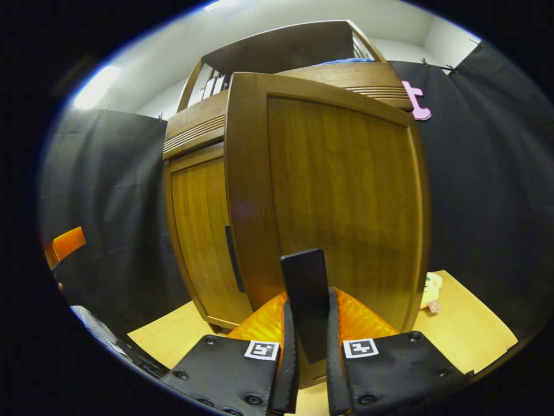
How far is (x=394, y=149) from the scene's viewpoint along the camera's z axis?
0.209m

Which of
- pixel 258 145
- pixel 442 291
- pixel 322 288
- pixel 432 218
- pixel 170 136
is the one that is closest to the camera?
pixel 322 288

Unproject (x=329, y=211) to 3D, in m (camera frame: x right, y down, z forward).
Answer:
(0.055, 0.004, 0.189)

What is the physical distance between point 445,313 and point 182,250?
84.3cm

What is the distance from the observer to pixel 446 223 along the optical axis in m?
0.595

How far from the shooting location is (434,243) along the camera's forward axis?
632mm

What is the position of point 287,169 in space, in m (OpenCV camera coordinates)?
(0.010, -0.043, 0.176)

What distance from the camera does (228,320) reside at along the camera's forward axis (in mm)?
408

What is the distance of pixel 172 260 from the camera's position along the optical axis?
100.0 centimetres

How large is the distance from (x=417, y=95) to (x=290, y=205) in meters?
1.053

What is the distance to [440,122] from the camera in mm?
549

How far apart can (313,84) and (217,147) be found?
22.1 cm

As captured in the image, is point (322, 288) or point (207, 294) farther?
point (207, 294)

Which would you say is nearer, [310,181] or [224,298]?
[310,181]

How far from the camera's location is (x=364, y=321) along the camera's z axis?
82mm

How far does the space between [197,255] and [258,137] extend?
0.344 meters

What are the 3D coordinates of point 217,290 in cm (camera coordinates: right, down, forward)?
(-15.2, 21.9, 38.8)

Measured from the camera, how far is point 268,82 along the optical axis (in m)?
0.160

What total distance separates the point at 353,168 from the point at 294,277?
0.152 meters

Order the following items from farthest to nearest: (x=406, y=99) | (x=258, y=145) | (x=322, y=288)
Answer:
(x=406, y=99)
(x=258, y=145)
(x=322, y=288)

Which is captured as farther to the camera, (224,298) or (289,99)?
(224,298)

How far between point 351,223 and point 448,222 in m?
0.819

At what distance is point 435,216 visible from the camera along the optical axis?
62.7 centimetres
